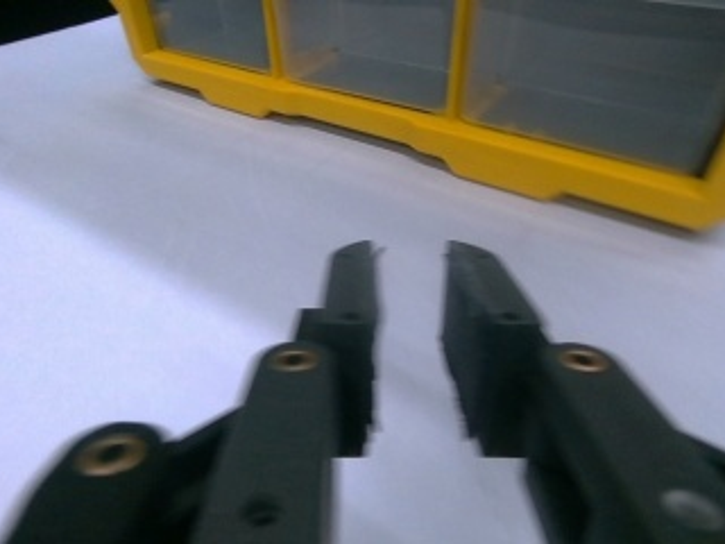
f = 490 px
less depth (the spot at (592, 26) vs the spot at (472, 85)): The spot at (592, 26).
farthest of the spot at (225, 137) and the spot at (189, 234): The spot at (225, 137).
closer one (the spot at (642, 200), the spot at (381, 357)): The spot at (381, 357).
estimated 3D distance, the spot at (381, 357) to the spot at (189, 234): 11.5 cm.
the spot at (592, 26) → the spot at (472, 85) length: 5.9 cm.
the spot at (442, 221) depth estimate: 23.4 cm.
the spot at (442, 221) / the spot at (225, 137) distance: 15.6 cm.
